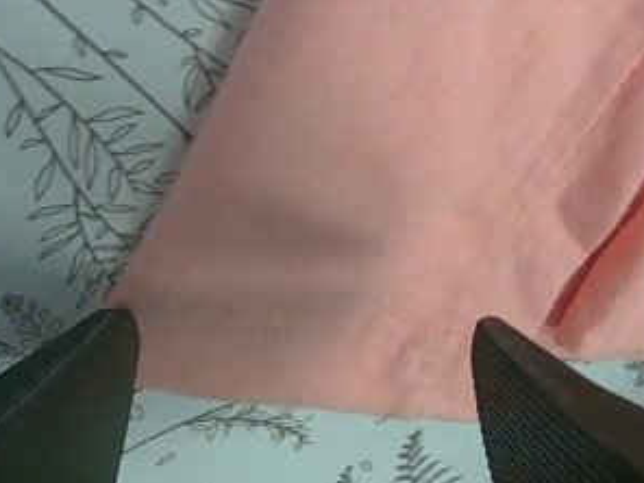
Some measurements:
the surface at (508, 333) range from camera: 13 cm
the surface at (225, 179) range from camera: 15 cm
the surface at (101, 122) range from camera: 13 cm
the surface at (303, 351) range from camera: 17 cm
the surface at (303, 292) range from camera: 17 cm
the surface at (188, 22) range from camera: 13 cm
